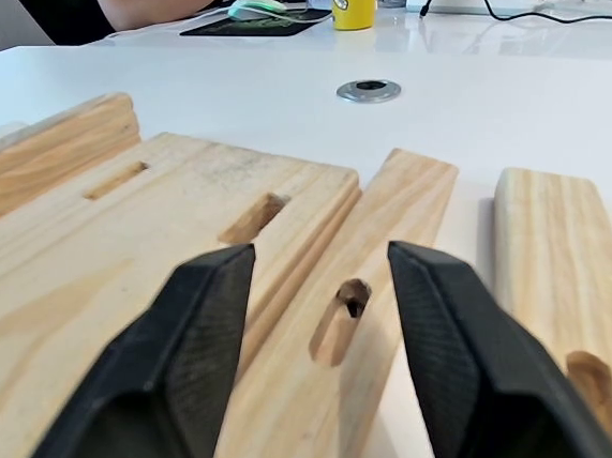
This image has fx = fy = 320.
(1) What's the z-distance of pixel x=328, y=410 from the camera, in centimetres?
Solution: 8.2 centimetres
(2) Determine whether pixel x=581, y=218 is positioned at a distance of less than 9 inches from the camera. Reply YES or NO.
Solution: YES
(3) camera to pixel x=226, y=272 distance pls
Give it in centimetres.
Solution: 7.8 centimetres
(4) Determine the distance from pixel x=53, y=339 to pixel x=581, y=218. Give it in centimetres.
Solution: 19.4 centimetres
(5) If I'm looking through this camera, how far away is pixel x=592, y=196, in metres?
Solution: 0.139 metres
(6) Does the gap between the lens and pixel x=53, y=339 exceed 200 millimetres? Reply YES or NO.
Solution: NO
